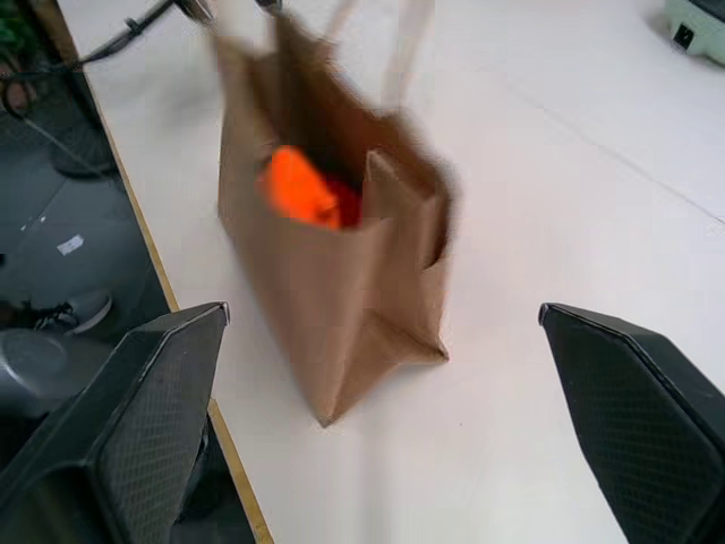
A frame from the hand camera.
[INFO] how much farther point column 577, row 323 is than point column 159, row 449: 0.02 m
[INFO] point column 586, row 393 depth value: 0.08 m
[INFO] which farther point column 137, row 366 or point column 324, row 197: point column 324, row 197
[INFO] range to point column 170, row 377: 0.07 m
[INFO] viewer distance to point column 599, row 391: 0.08 m
